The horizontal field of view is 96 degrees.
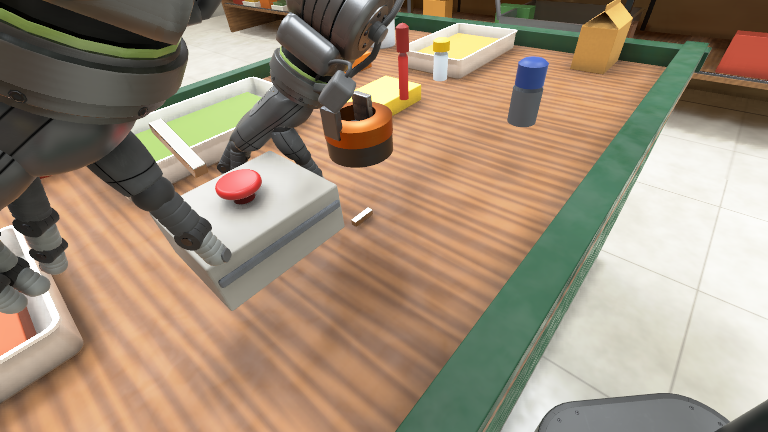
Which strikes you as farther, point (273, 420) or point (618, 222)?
point (618, 222)

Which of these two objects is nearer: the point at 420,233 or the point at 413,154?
the point at 420,233

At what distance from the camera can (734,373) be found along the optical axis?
105.2 centimetres

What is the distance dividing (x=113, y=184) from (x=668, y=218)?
1993 mm

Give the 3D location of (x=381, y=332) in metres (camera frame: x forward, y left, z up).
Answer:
(0.402, 0.003, -0.136)

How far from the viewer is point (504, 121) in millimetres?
770

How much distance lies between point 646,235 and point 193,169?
1.766m

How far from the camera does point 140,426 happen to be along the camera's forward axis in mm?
342

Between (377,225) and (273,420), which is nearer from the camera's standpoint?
(273,420)

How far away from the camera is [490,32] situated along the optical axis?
3.838 ft

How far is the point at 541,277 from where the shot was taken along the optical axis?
0.378 metres

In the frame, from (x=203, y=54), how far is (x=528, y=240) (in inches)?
185.80

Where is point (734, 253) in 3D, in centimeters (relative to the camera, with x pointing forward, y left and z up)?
(139.3, -141.4, -15.1)

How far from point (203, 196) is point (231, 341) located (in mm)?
200

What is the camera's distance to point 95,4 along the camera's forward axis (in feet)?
0.284

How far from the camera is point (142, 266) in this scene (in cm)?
50.6

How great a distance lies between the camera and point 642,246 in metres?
1.451

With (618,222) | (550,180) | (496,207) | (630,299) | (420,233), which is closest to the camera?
(420,233)

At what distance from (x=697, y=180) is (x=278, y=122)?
2215 mm

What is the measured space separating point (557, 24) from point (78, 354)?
2518 millimetres

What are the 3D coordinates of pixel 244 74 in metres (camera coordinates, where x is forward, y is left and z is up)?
(1.036, 0.419, 0.425)

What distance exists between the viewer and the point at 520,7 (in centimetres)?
236.3

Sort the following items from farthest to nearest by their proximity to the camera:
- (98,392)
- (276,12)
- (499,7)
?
(276,12) → (499,7) → (98,392)
